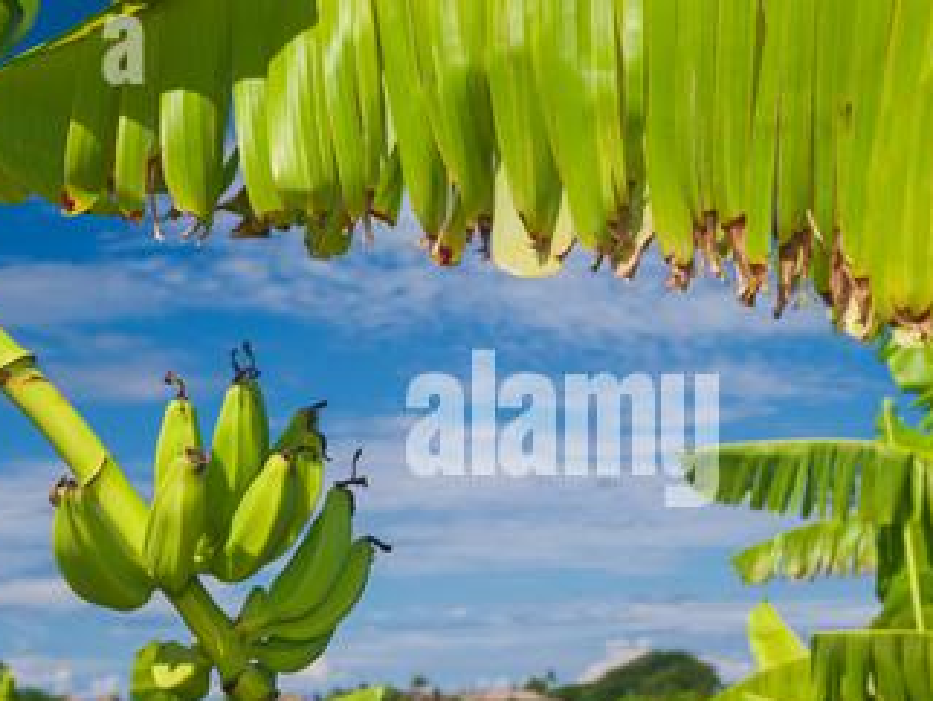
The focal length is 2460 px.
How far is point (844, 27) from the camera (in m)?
1.88
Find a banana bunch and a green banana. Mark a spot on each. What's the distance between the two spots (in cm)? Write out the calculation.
Banana bunch: pixel (311, 589), depth ≈ 189.6 cm
Green banana: pixel (236, 450), depth ≈ 190.2 cm
Offset in the image plane ≈ 12.2 cm
Depth offset = 190.2 − 189.6 = 0.6 cm
Total distance = √(offset in the image plane² + depth offset²) = √(12.2² + 0.6²) = 12.2 cm
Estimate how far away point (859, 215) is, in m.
1.88
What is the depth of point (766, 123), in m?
1.89
